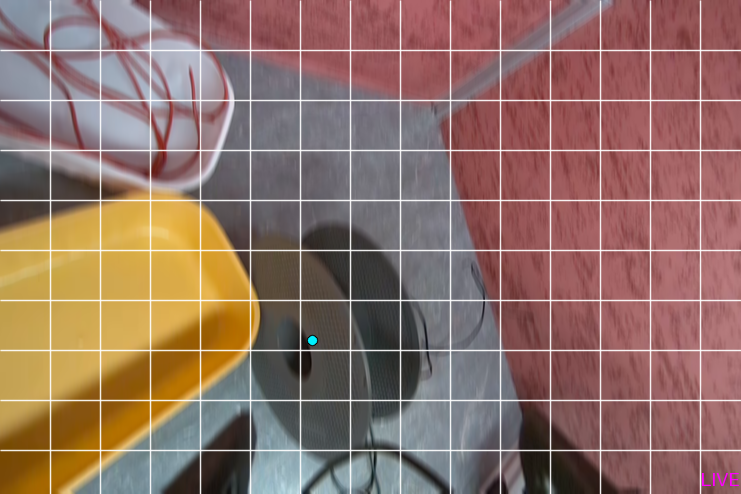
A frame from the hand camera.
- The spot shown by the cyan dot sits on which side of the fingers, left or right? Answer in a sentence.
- I'd say left.
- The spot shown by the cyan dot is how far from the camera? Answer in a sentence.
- It's roughly 28.2 centimetres from the lens.
